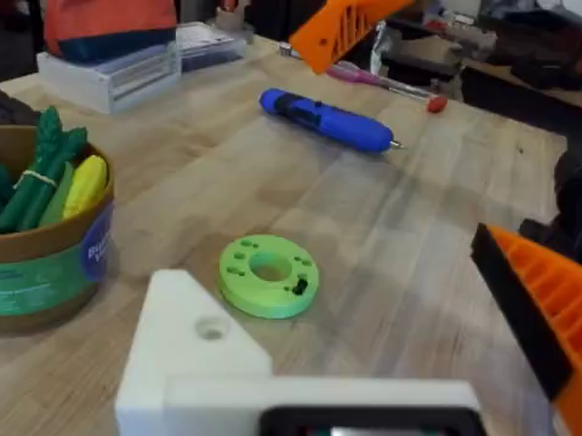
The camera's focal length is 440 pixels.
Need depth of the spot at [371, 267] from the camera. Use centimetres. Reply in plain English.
In this image, the depth of the spot at [371, 267] is roughly 44.2 centimeters.
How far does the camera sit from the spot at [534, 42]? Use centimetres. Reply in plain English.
Seen from the camera, the spot at [534, 42] lies at a depth of 160.7 centimeters.
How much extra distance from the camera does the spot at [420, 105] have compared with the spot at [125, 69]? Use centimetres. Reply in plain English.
Along the optical axis, the spot at [420, 105] is offset behind the spot at [125, 69] by 25.0 centimeters.
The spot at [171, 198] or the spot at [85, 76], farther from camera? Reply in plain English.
In terms of distance to the camera, between the spot at [171, 198] and the spot at [85, 76] the larger belongs to the spot at [85, 76].
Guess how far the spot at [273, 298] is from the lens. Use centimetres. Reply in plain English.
Seen from the camera, the spot at [273, 298] lies at a depth of 35.7 centimeters.
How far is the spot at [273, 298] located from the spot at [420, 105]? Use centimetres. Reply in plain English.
In the real scene, the spot at [273, 298] and the spot at [420, 105] are separated by 61.4 centimeters, point to point.
